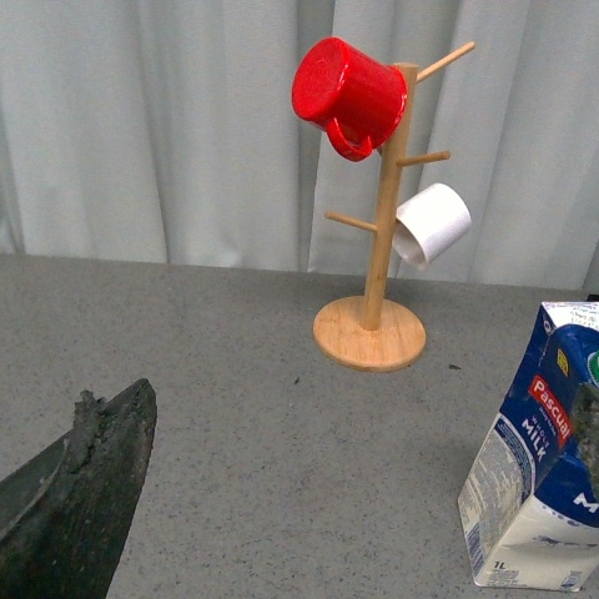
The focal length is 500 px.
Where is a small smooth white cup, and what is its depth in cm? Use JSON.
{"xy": [433, 225], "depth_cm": 49.5}
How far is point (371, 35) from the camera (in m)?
0.53
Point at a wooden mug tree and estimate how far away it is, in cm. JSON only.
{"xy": [376, 250], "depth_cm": 51.2}
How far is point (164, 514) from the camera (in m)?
0.38
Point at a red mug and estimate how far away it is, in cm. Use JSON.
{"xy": [346, 81], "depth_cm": 37.0}
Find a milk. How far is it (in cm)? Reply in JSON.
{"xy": [564, 468], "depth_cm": 26.5}
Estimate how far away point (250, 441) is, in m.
0.44
